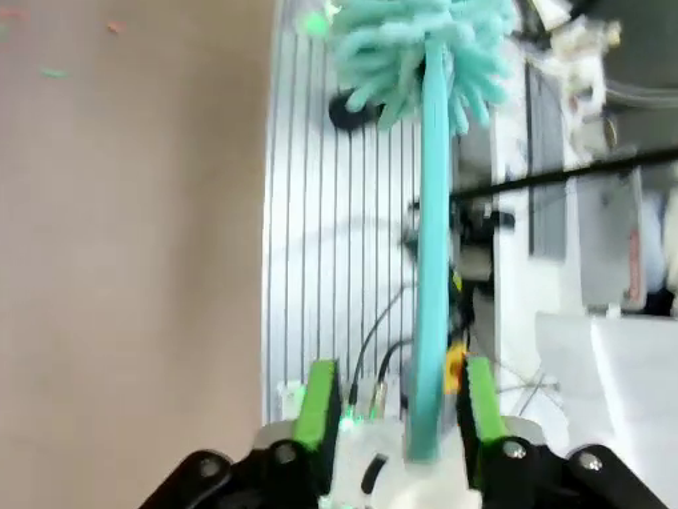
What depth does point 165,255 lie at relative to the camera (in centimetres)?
50.8

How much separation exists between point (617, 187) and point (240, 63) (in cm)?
84.1

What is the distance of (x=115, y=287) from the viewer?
474mm

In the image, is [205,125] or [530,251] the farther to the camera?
[530,251]

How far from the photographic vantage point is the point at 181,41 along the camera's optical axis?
0.522 meters

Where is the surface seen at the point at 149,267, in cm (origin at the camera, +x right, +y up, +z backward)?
(-20.5, -1.4, -49.7)

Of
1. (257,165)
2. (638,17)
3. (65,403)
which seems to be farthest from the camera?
(638,17)

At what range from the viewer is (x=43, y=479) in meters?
0.404

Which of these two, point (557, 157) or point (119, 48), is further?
point (557, 157)

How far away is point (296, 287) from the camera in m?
0.763

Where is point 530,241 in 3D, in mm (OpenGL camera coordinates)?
(392, 26, -938)

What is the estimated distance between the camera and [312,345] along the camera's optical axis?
77.3 centimetres

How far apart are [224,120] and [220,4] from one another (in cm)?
15.9

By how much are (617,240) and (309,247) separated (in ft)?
2.228

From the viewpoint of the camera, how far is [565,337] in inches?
28.67

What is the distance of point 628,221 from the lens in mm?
914

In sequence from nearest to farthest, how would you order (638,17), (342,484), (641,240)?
(342,484) → (641,240) → (638,17)

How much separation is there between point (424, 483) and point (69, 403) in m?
0.413

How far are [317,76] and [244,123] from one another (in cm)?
28.5

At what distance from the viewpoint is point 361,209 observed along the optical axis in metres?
0.848

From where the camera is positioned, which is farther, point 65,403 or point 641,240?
point 641,240

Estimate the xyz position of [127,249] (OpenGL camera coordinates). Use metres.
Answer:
(-0.226, 0.005, -0.484)

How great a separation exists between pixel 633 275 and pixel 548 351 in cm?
32.1
